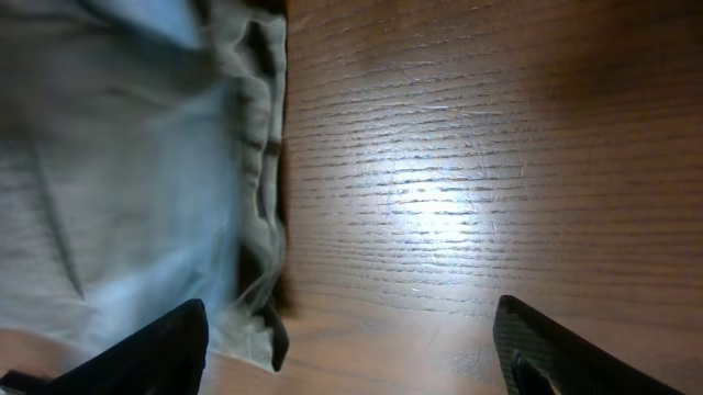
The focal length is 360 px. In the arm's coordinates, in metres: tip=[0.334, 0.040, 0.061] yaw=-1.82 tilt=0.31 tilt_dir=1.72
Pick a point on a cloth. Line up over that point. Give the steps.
Cloth: pixel (140, 92)
Spot straight below the gripper: (398, 189)
Offset right in the image ≈ -0.126 m
Offset up in the image ≈ 0.033 m
Image right, in the arm's axes = (cos(yaw), sin(yaw)) = (cos(-1.82), sin(-1.82)) = (-0.247, -0.969)
Image up, in the arm's axes = (-sin(yaw), cos(yaw)) = (0.969, -0.247)
Move = offset right * image right + offset up * image up = -0.126 * (-0.247, -0.969) + 0.033 * (0.969, -0.247) = (0.063, 0.114) m
New position = tip + move = (0.334, 0.040) + (0.063, 0.114) = (0.397, 0.154) m
Distance to move = sqrt(0.063^2 + 0.114^2) = 0.130 m
Already lined up (within 0.02 m)? 0.130 >= 0.02, so no
